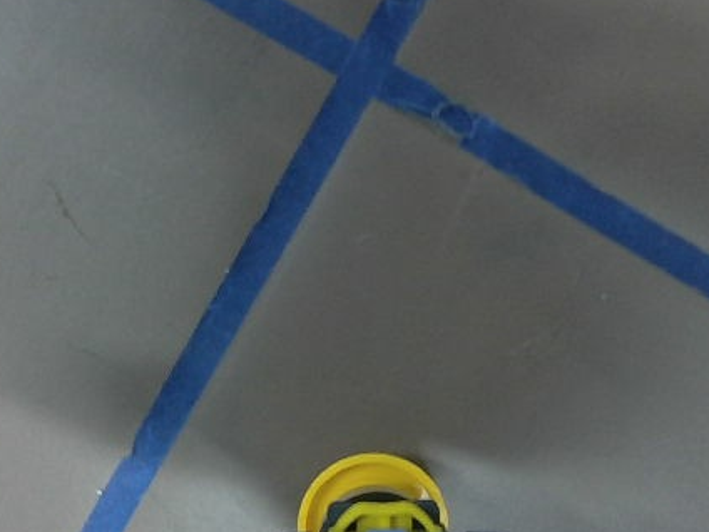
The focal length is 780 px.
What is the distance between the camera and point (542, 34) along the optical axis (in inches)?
7.97

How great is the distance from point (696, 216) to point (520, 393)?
65 millimetres

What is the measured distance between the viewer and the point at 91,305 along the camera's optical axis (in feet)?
0.660

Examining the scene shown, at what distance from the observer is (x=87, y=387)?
0.202 metres

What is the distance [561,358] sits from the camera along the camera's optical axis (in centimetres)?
20.7

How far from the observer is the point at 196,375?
20.3 centimetres

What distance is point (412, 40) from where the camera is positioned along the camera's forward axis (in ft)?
0.661

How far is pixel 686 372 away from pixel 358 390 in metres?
0.087

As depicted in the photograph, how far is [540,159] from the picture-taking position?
204 mm

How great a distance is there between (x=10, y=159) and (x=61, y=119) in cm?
1.7

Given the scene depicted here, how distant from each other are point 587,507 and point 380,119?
0.386 ft

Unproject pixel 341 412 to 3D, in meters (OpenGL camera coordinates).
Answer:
(-0.003, -0.039, -0.205)

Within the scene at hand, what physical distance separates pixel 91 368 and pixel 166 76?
0.258ft

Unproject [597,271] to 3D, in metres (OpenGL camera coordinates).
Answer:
(0.064, -0.002, -0.206)

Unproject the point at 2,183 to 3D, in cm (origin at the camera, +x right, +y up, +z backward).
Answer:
(-9.1, 2.1, -19.9)

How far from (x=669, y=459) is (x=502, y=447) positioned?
0.148 feet

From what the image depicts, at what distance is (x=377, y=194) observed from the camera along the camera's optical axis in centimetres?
20.3

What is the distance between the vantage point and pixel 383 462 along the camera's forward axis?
19.1 cm
